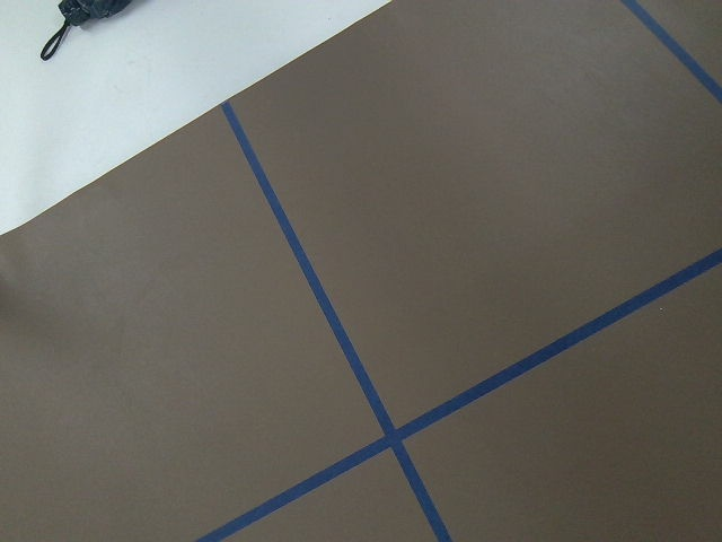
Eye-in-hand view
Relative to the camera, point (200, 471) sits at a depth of 47.2 cm.
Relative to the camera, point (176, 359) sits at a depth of 50.8 cm.
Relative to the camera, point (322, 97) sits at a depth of 55.5 cm.
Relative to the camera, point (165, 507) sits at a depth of 47.0 cm.
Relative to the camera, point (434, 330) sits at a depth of 46.2 cm.
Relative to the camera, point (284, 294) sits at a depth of 50.3 cm.
